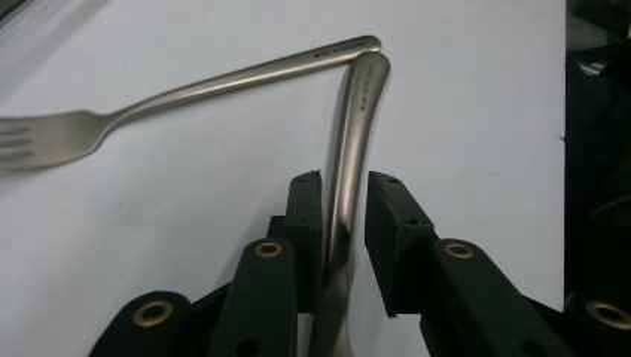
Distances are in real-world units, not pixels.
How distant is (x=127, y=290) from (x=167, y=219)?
0.087 feet

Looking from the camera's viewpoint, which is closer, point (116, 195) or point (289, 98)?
point (116, 195)

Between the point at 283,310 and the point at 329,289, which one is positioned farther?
the point at 329,289

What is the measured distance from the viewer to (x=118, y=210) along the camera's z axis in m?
0.118

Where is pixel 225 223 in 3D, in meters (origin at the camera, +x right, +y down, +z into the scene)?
(-0.033, 0.017, 0.119)

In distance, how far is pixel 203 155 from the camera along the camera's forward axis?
5.13 inches

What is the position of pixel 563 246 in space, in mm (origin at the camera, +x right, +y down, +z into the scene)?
(99, 27, 128)

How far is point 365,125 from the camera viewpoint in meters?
0.139

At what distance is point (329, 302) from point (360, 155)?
6.1 cm

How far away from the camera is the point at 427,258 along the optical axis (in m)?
0.072

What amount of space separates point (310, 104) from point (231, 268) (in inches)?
3.06

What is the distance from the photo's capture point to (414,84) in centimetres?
15.7

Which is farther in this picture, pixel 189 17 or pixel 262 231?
pixel 189 17

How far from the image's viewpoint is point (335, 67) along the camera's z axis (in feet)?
0.515

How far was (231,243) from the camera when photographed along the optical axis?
0.116 metres

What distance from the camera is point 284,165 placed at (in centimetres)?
13.2

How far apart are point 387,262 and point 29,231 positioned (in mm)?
122
